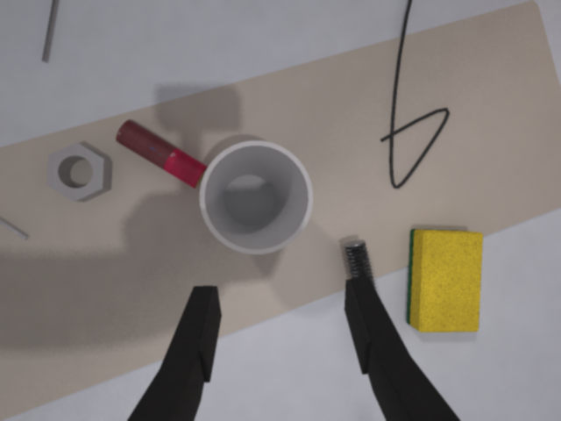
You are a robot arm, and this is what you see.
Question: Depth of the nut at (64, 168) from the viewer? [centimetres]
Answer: 26.4 cm

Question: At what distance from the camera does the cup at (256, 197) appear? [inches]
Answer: 11.6 in

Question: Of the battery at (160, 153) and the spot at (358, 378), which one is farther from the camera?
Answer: the spot at (358, 378)

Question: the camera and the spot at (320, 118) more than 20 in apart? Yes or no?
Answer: no

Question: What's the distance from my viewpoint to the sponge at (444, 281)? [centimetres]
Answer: 29.9 cm

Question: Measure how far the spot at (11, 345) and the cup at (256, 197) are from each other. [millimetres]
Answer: 224 mm

